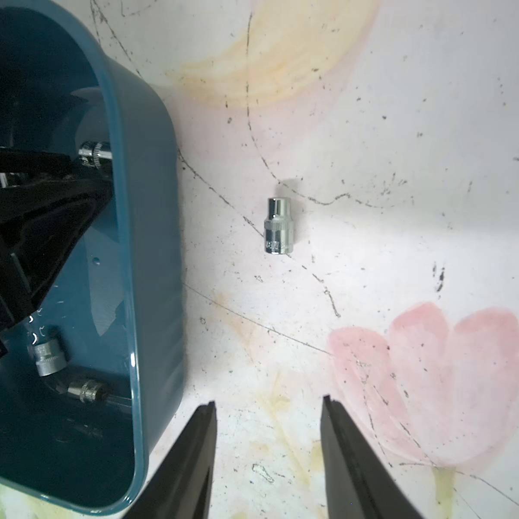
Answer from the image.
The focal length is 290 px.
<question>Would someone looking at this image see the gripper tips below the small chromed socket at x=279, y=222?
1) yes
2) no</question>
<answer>1</answer>
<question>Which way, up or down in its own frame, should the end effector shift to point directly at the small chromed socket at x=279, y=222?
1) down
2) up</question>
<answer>2</answer>
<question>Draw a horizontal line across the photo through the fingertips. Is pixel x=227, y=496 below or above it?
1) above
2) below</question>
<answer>2</answer>
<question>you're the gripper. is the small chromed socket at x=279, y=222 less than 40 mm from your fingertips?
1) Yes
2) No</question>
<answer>2</answer>
